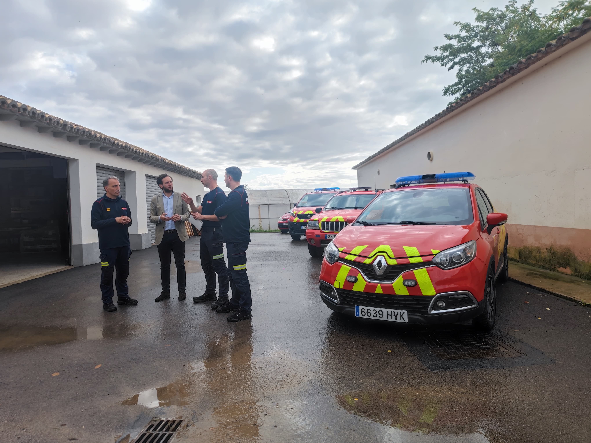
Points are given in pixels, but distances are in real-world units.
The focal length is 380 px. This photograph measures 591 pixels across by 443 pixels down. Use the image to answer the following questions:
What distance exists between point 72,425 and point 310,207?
1123cm

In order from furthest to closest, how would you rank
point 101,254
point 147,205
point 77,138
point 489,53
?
point 489,53 → point 147,205 → point 77,138 → point 101,254

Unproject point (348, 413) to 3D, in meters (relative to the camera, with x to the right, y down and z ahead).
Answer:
(0.36, 1.31, 2.58)

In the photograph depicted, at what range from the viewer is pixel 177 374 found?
10.7 ft

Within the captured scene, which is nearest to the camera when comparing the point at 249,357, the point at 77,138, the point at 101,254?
the point at 249,357

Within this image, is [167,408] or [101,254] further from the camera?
[101,254]

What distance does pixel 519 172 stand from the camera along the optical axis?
8258 mm

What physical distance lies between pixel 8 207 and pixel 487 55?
22.7 metres

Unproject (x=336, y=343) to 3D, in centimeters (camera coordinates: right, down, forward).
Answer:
(42, 125, 387)

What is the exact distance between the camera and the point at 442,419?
2494mm

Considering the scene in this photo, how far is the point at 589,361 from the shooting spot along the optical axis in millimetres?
3336

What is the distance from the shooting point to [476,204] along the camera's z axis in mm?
4648

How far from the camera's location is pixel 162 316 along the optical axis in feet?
16.4

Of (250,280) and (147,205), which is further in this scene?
(147,205)

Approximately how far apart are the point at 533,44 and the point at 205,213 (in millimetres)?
16197

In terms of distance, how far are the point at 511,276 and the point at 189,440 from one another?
6499 millimetres

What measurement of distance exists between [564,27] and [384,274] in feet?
57.8

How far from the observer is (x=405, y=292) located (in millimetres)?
3609

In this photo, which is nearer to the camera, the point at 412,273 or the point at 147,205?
the point at 412,273

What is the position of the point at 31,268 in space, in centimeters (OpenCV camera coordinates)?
(-648, 115, 928)

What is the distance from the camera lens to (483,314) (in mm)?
3791

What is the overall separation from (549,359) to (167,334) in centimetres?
385

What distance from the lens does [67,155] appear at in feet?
30.6
